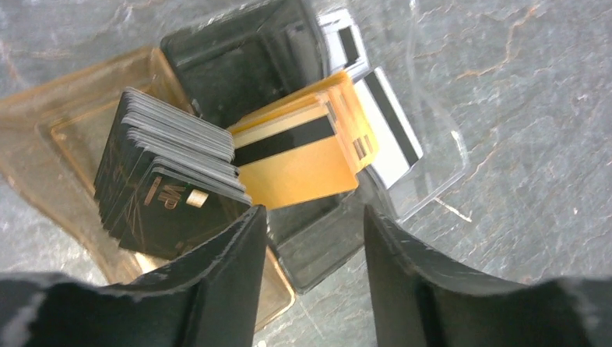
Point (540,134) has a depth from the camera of 38.4 cm.
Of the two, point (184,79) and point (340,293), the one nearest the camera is point (184,79).
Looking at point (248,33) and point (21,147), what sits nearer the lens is point (21,147).
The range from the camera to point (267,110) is 20.8 cm.
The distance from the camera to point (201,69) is 22.7 cm.
